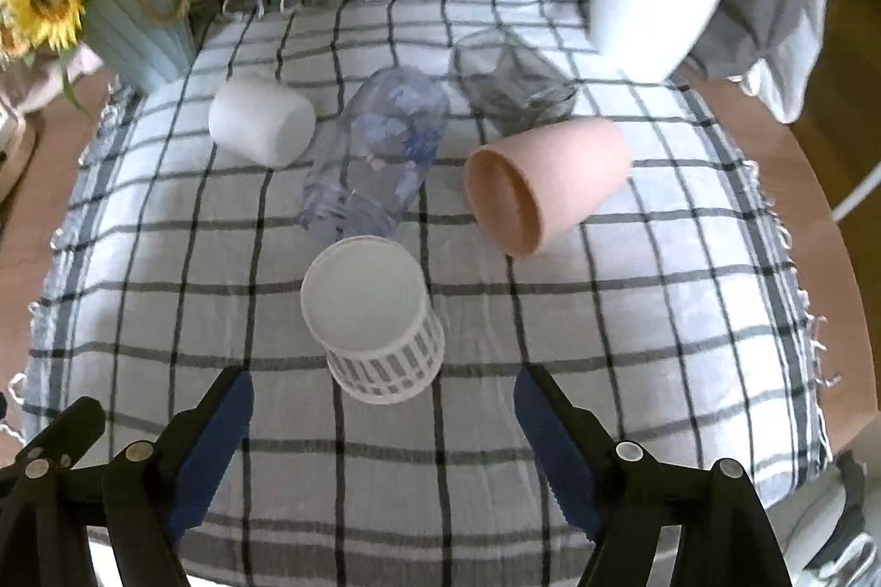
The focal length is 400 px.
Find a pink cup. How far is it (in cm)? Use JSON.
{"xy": [548, 185], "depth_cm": 20.3}
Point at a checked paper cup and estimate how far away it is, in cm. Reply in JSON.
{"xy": [374, 324], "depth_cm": 15.7}
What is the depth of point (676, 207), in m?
0.262
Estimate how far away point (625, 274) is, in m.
0.245
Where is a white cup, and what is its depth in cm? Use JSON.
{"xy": [261, 127], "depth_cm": 26.8}
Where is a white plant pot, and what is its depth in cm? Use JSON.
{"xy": [651, 8], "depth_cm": 24.9}
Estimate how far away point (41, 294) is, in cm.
28.7
